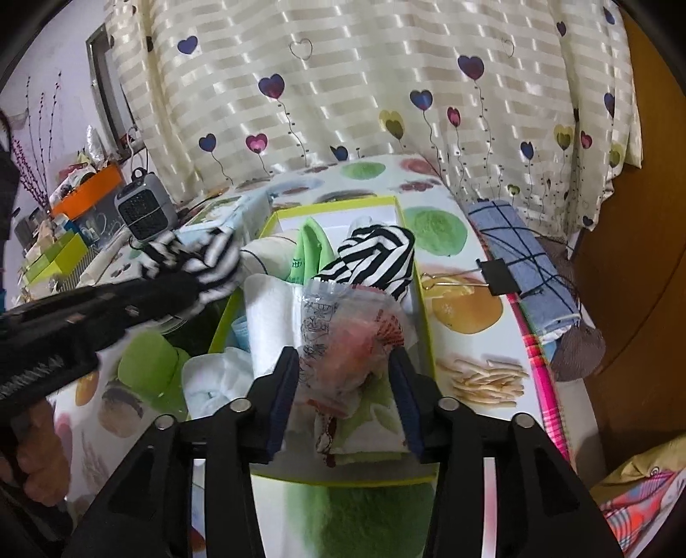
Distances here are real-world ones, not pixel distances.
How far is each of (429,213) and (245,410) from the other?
31.2 centimetres

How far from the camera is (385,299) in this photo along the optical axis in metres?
0.139

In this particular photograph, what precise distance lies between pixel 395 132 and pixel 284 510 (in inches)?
25.85

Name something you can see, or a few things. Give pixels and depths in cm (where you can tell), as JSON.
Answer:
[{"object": "clear packet", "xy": [343, 339]}, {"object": "heater", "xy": [144, 208], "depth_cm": 39.1}, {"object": "box", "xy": [417, 296], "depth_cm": 18.6}]

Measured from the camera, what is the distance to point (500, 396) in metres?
0.143

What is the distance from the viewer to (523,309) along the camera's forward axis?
18.8 centimetres

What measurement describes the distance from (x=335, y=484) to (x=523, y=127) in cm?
72.5

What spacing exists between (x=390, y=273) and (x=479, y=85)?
586 mm

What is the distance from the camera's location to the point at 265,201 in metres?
0.340

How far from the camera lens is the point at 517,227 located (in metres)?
0.506

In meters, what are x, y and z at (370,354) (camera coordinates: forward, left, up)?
(0.119, -0.014, -0.031)

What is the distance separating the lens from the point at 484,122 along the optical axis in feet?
1.531

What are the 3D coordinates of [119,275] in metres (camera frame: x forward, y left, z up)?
(0.376, 0.427, 0.024)

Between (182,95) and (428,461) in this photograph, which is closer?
(428,461)

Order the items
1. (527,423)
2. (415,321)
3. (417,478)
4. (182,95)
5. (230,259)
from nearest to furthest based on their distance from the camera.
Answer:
(527,423)
(417,478)
(230,259)
(415,321)
(182,95)

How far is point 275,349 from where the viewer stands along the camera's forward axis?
0.449ft

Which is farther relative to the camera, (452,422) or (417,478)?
(417,478)

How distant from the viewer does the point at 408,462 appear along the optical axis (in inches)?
4.32
